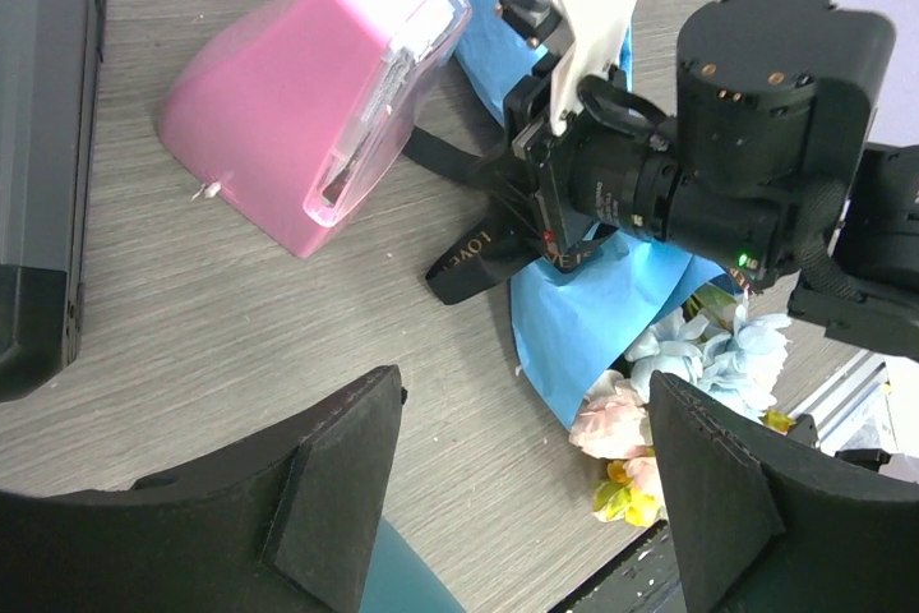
After exchanging the two side halves of this picture, would the right half contain the part of the pink case at (296, 96)?
=> yes
Which side of the image centre is crowded by the pink case at (296, 96), left or right?
=> left
